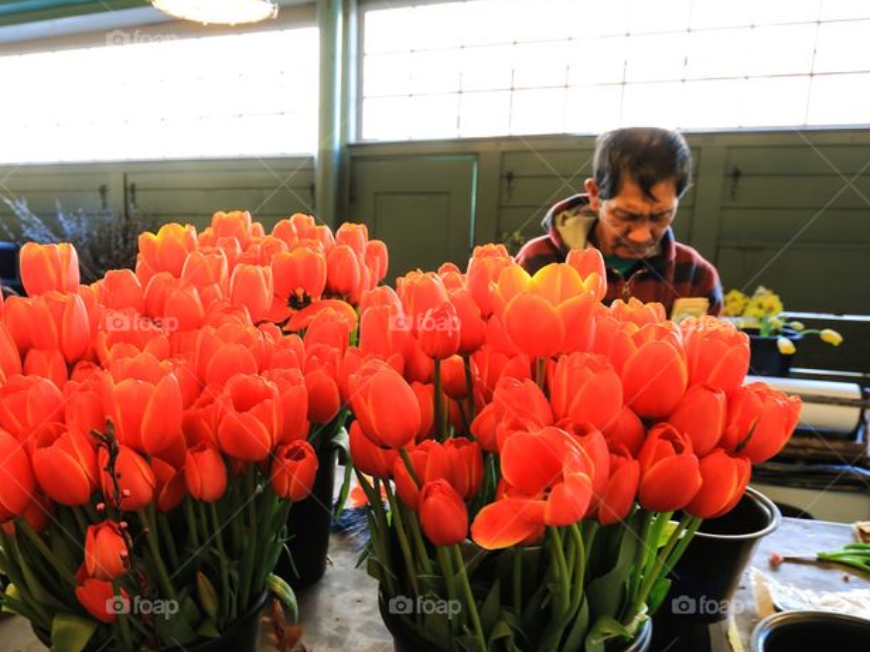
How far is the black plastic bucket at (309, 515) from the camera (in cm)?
86.1
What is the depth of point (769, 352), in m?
2.449
